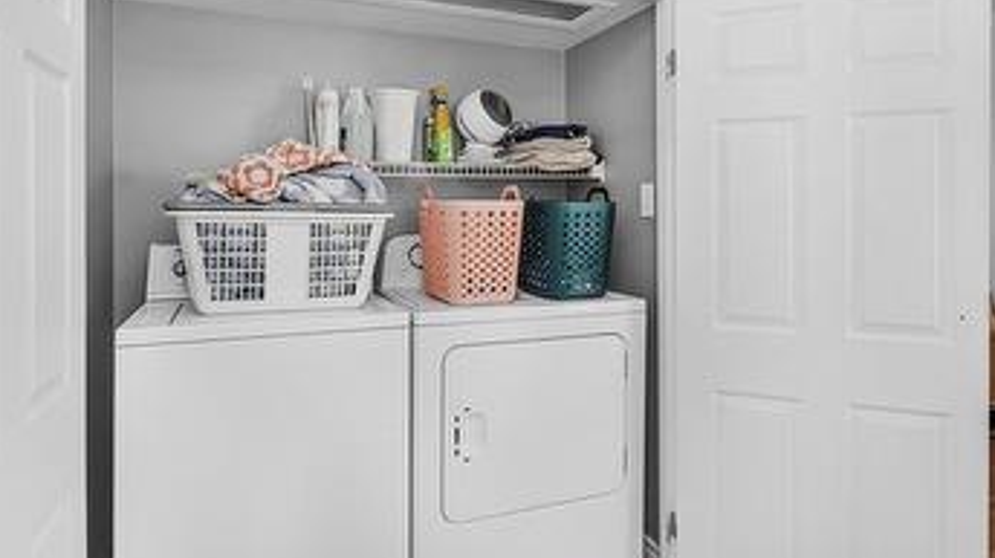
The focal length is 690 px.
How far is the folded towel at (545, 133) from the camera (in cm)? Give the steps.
Endpoints: (503, 136), (588, 129)
Actual span: about 29.6 cm
Span in the image = sqrt((588 - 503)^2 + (136 - 129)^2) = 85 px
Distance from the camera = focal length * actual span / span in the image = 690 * 29.6 / 85 = 240.3 cm
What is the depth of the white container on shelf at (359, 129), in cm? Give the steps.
Endpoints: (357, 86), (357, 160)
Actual span: about 24.6 cm
Span in the image = 160 - 86 = 74 px
Distance from the camera = focal length * actual span / span in the image = 690 * 24.6 / 74 = 229.4 cm
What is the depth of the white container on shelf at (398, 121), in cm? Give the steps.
Endpoints: (395, 87), (391, 164)
Actual span: about 25.8 cm
Span in the image = sqrt((395 - 391)^2 + (164 - 87)^2) = 77 px
Distance from the camera = focal length * actual span / span in the image = 690 * 25.8 / 77 = 231.2 cm
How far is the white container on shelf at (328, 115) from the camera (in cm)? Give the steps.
Endpoints: (328, 86), (328, 150)
Actual span: about 21.0 cm
Span in the image = 150 - 86 = 64 px
Distance from the camera = focal length * actual span / span in the image = 690 * 21.0 / 64 = 226.4 cm
